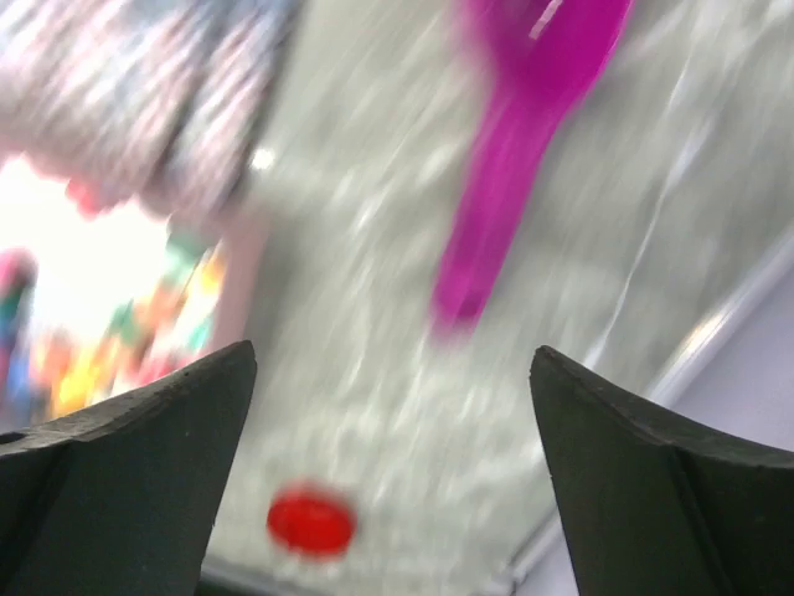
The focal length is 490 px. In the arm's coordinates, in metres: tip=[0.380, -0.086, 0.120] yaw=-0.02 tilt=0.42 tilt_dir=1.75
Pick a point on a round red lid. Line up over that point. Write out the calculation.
Round red lid: pixel (310, 520)
Where the gripper would land: (418, 236)
Error right in the picture: about -0.074 m
Error up in the picture: about -0.208 m
Picture right, in the arm's axes = (cos(yaw), sin(yaw)) = (cos(-0.02), sin(-0.02)) = (1.000, -0.020)
Picture up, in the arm's axes = (-sin(yaw), cos(yaw)) = (0.020, 1.000)
Move = error right * picture right + error up * picture up = -0.074 * (1.000, -0.020) + (-0.208) * (0.020, 1.000) = (-0.078, -0.207) m
New position = tip + move = (0.380, -0.086) + (-0.078, -0.207) = (0.302, -0.293) m
Distance to move = sqrt((-0.078)^2 + (-0.207)^2) = 0.221 m
Lined up before the move (within 0.02 m)? 0.221 >= 0.02, so no
